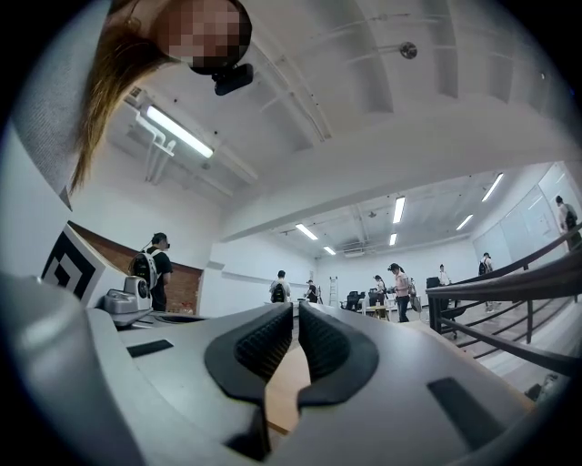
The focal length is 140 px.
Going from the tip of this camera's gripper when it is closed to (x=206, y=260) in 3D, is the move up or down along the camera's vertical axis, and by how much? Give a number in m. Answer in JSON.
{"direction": "down", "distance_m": 0.541}

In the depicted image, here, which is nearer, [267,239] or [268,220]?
[268,220]

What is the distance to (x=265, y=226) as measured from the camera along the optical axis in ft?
7.886

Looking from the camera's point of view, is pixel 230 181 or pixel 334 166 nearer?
pixel 334 166

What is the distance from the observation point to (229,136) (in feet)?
6.854

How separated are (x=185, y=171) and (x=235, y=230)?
5.822 ft

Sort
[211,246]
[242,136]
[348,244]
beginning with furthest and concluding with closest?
[348,244] > [211,246] > [242,136]

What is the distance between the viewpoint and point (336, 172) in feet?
6.016

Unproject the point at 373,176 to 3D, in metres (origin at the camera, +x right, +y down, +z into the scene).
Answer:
(0.988, -0.740, 1.515)

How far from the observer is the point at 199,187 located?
9.362ft

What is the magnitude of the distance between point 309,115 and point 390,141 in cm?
128.4

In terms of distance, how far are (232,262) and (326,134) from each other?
356.2cm

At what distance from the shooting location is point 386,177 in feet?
4.663

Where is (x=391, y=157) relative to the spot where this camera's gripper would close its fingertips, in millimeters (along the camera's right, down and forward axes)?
(1273, -1073, 1331)

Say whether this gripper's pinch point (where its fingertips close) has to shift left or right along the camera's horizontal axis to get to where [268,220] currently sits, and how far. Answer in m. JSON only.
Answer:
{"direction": "left", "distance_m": 0.425}

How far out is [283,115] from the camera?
184.1cm

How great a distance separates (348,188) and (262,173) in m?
2.011

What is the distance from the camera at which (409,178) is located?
1275mm

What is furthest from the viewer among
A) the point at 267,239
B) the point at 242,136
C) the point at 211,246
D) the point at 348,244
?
the point at 348,244

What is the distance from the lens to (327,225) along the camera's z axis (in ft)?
16.440

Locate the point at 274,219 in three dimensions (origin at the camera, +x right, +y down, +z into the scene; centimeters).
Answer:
(-33.2, -24.6, 220.9)

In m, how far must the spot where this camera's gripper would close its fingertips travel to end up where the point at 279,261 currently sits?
5.015

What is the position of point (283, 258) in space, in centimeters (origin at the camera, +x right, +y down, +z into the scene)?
(-43.4, 92.2, 520.0)

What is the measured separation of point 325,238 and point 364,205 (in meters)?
2.443

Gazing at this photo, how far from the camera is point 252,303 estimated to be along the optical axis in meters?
3.668

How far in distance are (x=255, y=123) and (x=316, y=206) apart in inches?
71.11

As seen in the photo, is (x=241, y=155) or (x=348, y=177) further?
(x=241, y=155)
